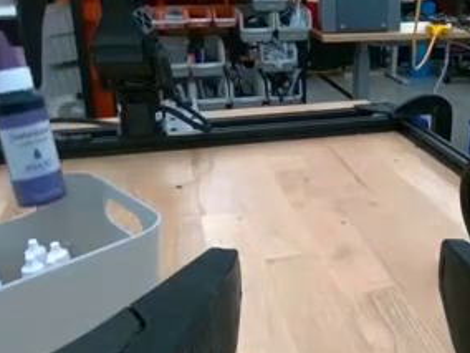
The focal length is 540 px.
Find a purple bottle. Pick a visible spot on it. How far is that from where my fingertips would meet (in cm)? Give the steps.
Where the fingertips would meet: pixel (343, 258), depth ~ 10.9 cm
Purple bottle: pixel (25, 133), depth ~ 36.1 cm
Forward = object depth - fingertip depth = 36.1 - 10.9 = 25.2 cm
Right of the fingertips ~ -19.1 cm
Down from the fingertips ~ -4.1 cm
Total distance = sqrt(forward**2 + right**2 + down**2) = sqrt(25.2**2 + (-19.1)**2 + (-4.1)**2) = 31.9 cm
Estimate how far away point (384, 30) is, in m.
2.107
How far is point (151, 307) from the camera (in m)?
0.073
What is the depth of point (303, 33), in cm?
211.6
